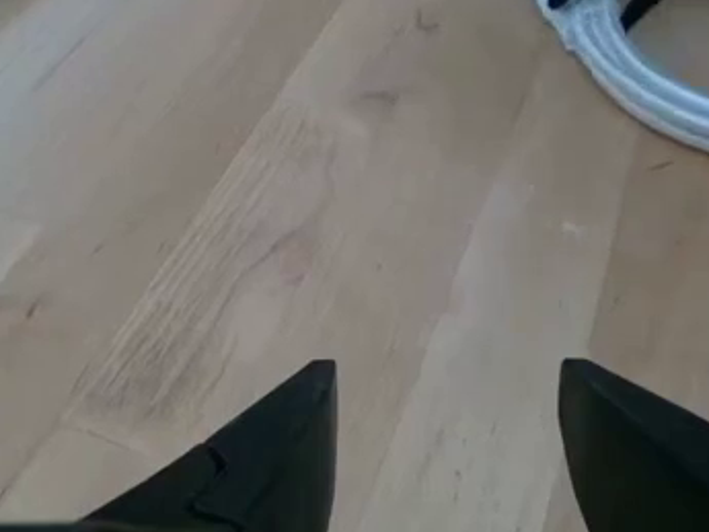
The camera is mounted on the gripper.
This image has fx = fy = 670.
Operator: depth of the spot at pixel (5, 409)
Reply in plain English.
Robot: From the lens, the spot at pixel (5, 409) is about 202 mm away.
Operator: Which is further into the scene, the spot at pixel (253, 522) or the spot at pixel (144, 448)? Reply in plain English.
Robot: Of the spot at pixel (253, 522) and the spot at pixel (144, 448), the camera is farther from the spot at pixel (144, 448).
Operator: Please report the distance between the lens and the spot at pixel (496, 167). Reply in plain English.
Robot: The camera sees the spot at pixel (496, 167) at a depth of 248 mm.
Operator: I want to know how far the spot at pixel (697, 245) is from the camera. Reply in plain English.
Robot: From the viewpoint of this photo, the spot at pixel (697, 245) is 225 mm away.
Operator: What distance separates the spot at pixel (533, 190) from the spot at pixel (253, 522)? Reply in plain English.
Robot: As the crow flies, the spot at pixel (533, 190) to the spot at pixel (253, 522) is 201 mm.
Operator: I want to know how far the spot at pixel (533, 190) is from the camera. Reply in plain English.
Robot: From the lens, the spot at pixel (533, 190) is about 241 mm away.
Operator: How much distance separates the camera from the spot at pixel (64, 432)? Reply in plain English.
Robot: The spot at pixel (64, 432) appears at a camera distance of 197 mm.
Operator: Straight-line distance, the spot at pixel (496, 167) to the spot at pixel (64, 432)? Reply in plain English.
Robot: A straight line from the spot at pixel (496, 167) to the spot at pixel (64, 432) would be 170 mm long.
